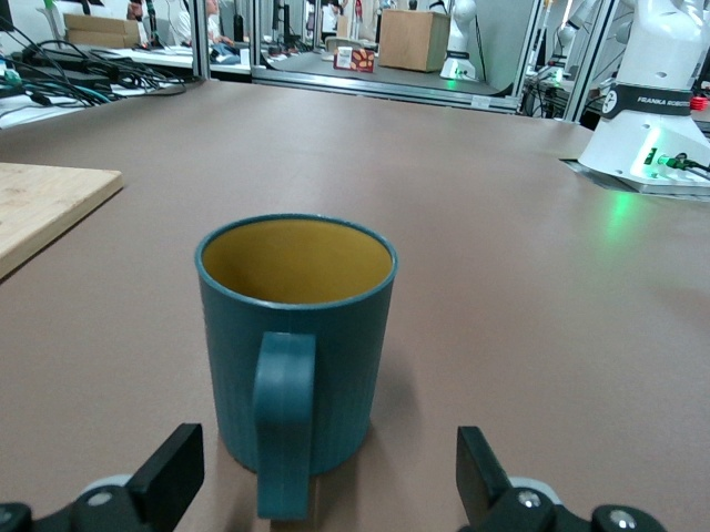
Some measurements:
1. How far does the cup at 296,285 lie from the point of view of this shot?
approximately 22 cm
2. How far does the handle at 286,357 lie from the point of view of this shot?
approximately 13 cm
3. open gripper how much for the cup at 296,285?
approximately 7 cm
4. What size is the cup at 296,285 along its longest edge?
approximately 12 cm
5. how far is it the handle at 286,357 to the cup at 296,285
approximately 9 cm
